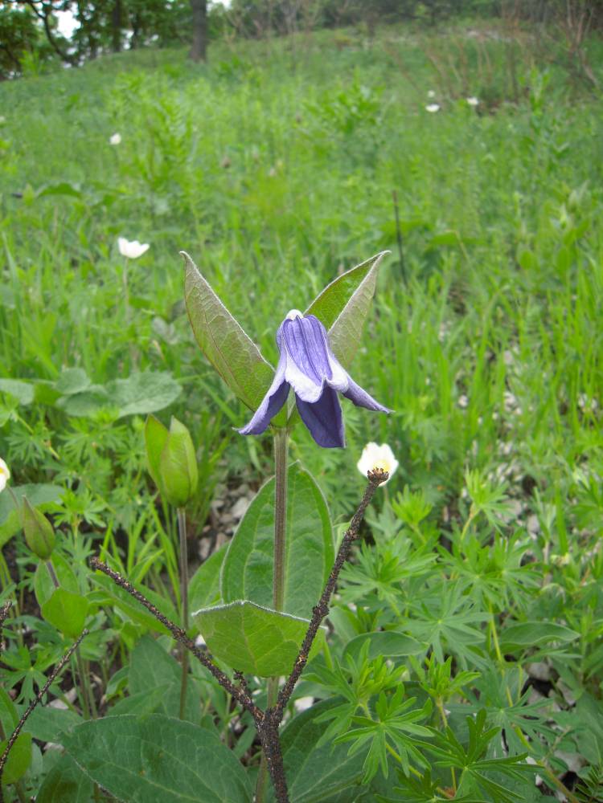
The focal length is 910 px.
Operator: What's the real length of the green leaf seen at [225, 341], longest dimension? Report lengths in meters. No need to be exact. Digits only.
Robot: 0.09
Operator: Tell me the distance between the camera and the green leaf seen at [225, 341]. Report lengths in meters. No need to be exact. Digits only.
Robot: 0.39
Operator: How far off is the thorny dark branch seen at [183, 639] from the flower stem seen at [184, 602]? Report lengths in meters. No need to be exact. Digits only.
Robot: 0.10
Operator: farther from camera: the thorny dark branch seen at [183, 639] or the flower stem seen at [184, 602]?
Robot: flower stem
